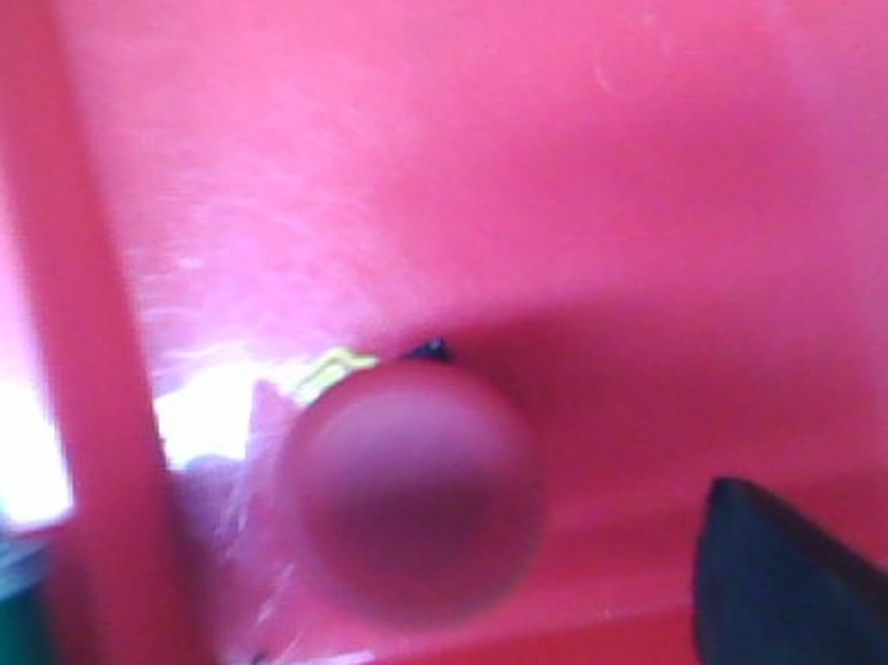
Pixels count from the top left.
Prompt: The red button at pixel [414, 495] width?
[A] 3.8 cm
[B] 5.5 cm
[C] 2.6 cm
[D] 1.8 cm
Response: [A] 3.8 cm

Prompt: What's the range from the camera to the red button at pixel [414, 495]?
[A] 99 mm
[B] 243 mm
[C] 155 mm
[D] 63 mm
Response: [C] 155 mm

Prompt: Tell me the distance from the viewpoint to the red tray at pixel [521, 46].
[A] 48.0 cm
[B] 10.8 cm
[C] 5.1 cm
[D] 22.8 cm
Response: [D] 22.8 cm

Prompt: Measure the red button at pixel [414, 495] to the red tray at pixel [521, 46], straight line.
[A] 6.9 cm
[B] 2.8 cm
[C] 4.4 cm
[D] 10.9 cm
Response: [D] 10.9 cm

